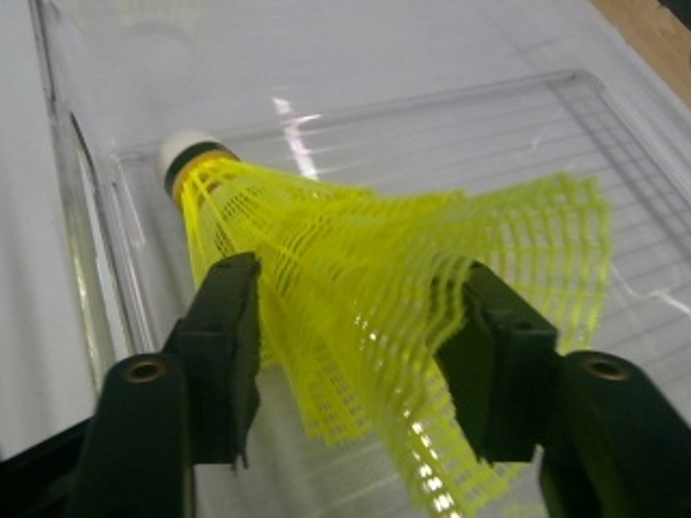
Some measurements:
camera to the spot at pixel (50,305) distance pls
146mm.
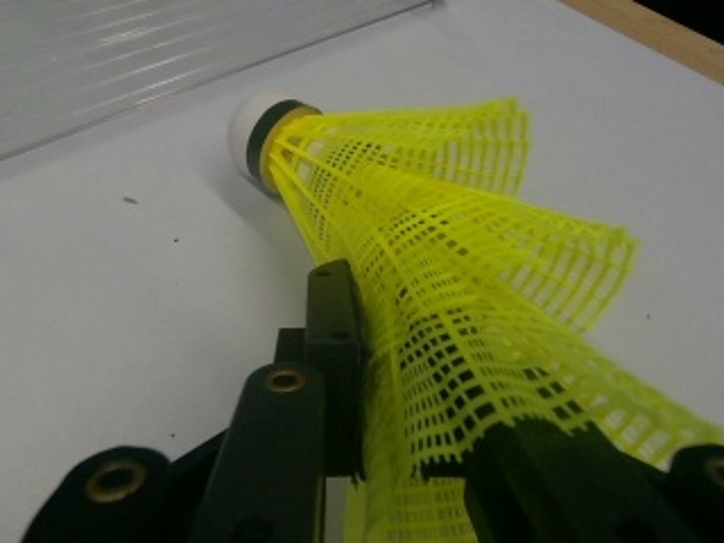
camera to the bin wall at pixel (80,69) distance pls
170mm.
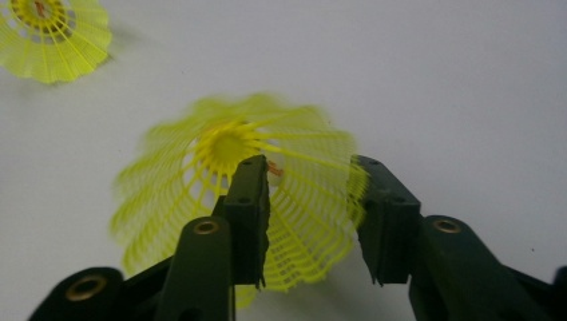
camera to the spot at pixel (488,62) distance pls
169mm.
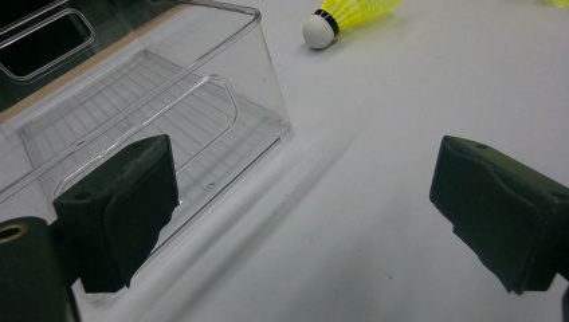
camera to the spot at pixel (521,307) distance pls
107mm.
